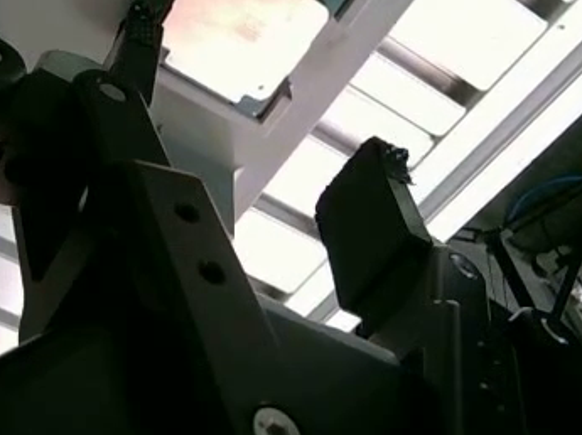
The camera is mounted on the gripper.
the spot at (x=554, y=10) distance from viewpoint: 23.4cm
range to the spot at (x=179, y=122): 23.8cm
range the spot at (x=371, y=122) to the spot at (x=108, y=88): 16.0cm
